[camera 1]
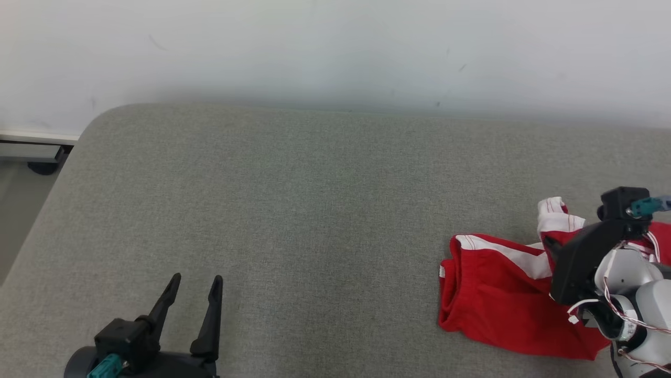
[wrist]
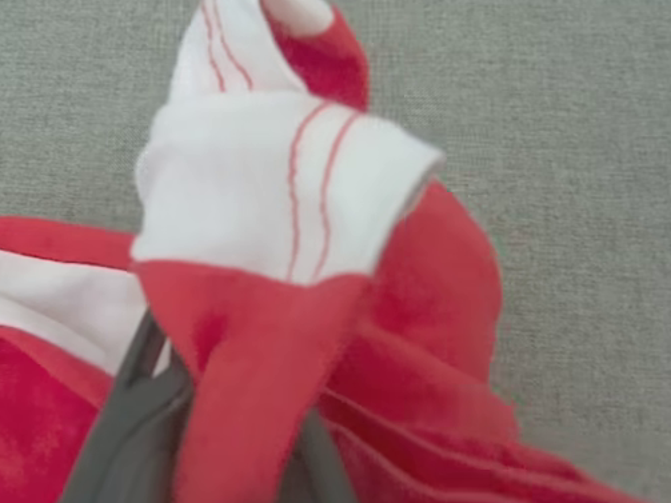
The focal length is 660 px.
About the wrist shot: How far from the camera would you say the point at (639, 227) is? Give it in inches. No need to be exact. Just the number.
8
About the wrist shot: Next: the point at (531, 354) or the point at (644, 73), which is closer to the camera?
point at (531, 354)
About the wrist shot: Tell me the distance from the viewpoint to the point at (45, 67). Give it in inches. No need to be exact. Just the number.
8
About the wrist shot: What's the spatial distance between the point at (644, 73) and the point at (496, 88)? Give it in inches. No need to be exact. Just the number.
2
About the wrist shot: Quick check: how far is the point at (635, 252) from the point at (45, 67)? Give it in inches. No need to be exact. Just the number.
8
